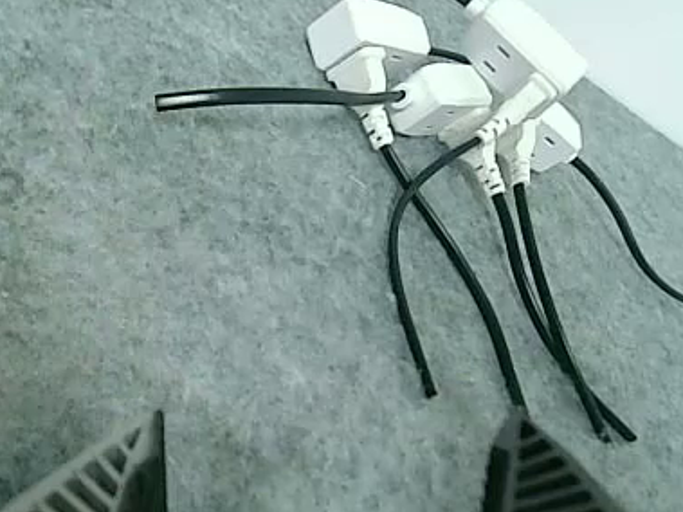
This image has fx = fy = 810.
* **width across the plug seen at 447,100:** 1.2 inches
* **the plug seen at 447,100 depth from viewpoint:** 13.6 inches
